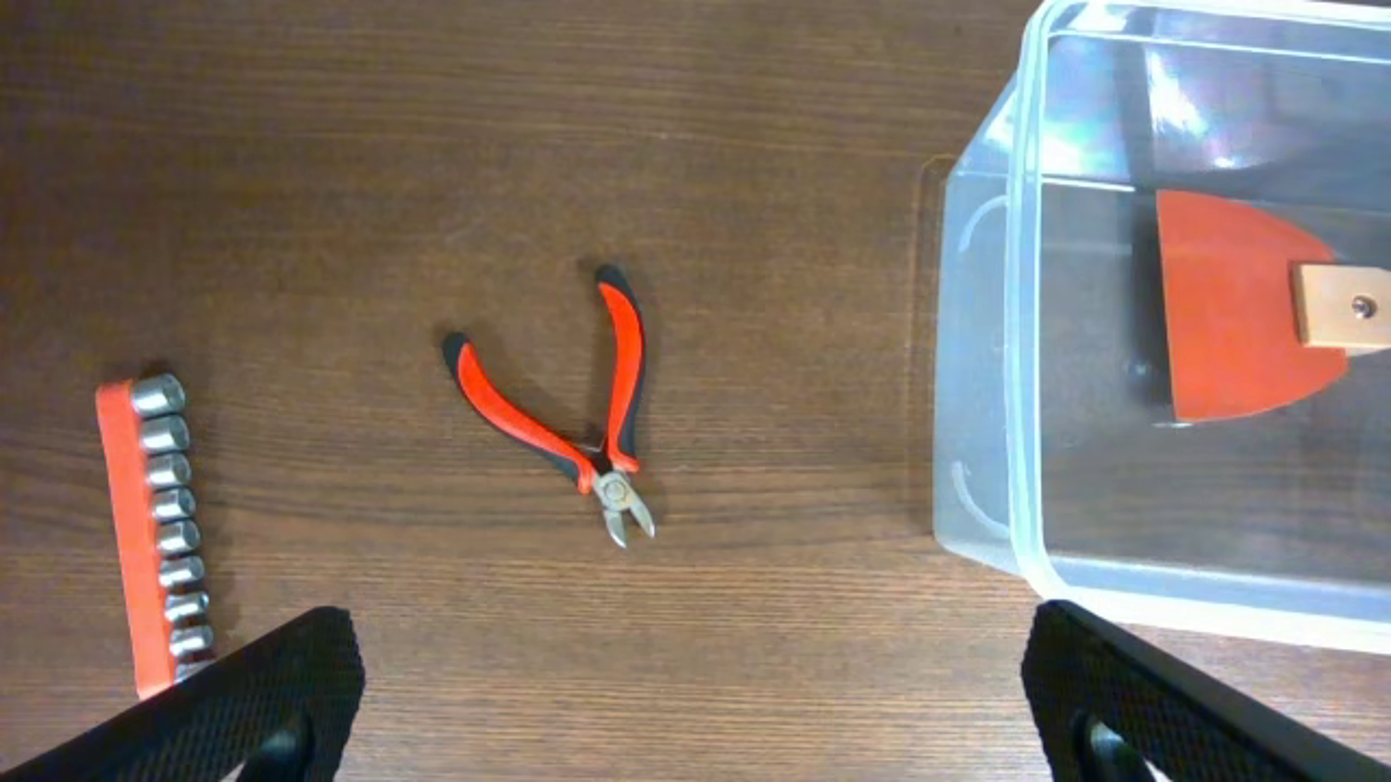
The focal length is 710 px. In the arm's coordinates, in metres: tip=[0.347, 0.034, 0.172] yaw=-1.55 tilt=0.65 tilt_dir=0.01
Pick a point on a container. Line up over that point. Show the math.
Container: pixel (1205, 528)
Going straight down, the gripper lands at: (689, 569)
Error right in the image ≈ 0.208 m
Error up in the image ≈ 0.018 m
Image right, in the arm's axes = (cos(yaw), sin(yaw)) = (cos(-1.55), sin(-1.55)) = (0.021, -1.000)
Image up, in the arm's axes = (-sin(yaw), cos(yaw)) = (1.000, 0.021)
Move = error right · image right + error up · image up = 0.208 · (0.021, -1.000) + 0.018 · (1.000, 0.021) = (0.022, -0.208) m
Target = tip + move = (0.347, 0.034) + (0.022, -0.208) = (0.369, -0.174) m
Length of the move = √(0.022² + (-0.208)²) = 0.209 m
Lined up before moving (within 0.02 m)? 0.209 ≥ 0.02, so no
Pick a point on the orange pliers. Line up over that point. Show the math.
Orange pliers: pixel (600, 465)
Going straight down, the gripper lands at: (689, 569)
Error right in the image ≈ -0.035 m
Error up in the image ≈ 0.040 m
Image right, in the arm's axes = (cos(yaw), sin(yaw)) = (cos(-1.55), sin(-1.55)) = (0.021, -1.000)
Image up, in the arm's axes = (-sin(yaw), cos(yaw)) = (1.000, 0.021)
Move = error right · image right + error up · image up = -0.035 · (0.021, -1.000) + 0.040 · (1.000, 0.021) = (0.039, 0.036) m
Target = tip + move = (0.347, 0.034) + (0.039, 0.036) = (0.386, 0.070) m
Length of the move = √(0.039² + 0.036²) = 0.053 m
Lined up before moving (within 0.02 m)? 0.053 ≥ 0.02, so no
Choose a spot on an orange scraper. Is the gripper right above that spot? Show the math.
Orange scraper: pixel (1272, 311)
Going straight down, the gripper lands at: (689, 569)
Error right in the image ≈ 0.246 m
Error up in the image ≈ 0.109 m
Image right, in the arm's axes = (cos(yaw), sin(yaw)) = (cos(-1.55), sin(-1.55)) = (0.021, -1.000)
Image up, in the arm's axes = (-sin(yaw), cos(yaw)) = (1.000, 0.021)
Move = error right · image right + error up · image up = 0.246 · (0.021, -1.000) + 0.109 · (1.000, 0.021) = (0.114, -0.244) m
Target = tip + move = (0.347, 0.034) + (0.114, -0.244) = (0.461, -0.210) m
Length of the move = √(0.114² + (-0.244)²) = 0.269 m
Lined up (within 0.02 m)? 0.269 ≥ 0.02, so no
